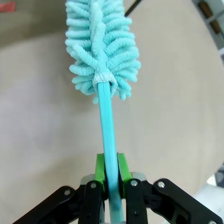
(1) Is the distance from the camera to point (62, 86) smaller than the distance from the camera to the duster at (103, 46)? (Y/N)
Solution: N
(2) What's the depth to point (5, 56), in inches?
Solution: 8.5 inches
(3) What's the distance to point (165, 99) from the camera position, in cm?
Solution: 33.4 centimetres
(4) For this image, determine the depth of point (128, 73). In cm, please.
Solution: 14.2 centimetres
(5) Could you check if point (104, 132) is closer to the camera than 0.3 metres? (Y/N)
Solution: Y
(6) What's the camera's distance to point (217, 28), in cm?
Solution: 224.2 centimetres
